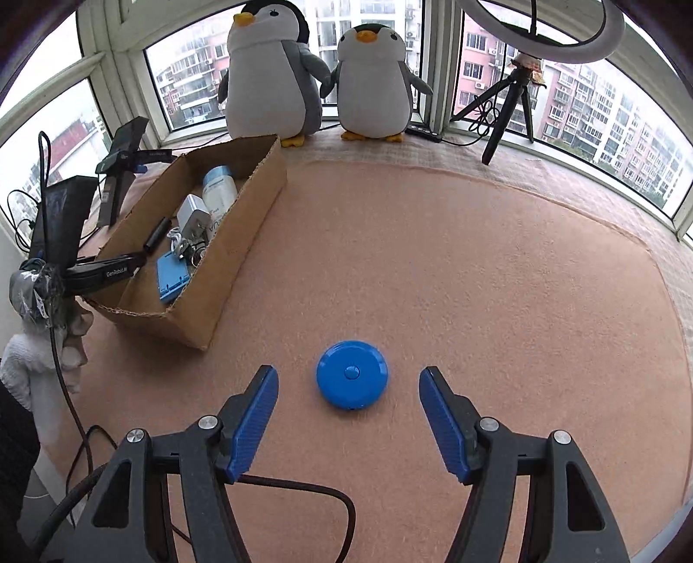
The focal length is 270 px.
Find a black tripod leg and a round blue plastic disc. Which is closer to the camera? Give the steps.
Black tripod leg: at (525, 104), depth ≈ 29.9 cm
Round blue plastic disc: at (352, 370), depth ≈ 18.1 cm
Depths: 18.1 < 29.9
Closer: round blue plastic disc
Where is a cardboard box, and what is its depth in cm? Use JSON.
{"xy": [131, 302], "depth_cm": 23.2}
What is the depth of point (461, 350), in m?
0.20
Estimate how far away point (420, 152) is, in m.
0.37
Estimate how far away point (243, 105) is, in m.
0.33
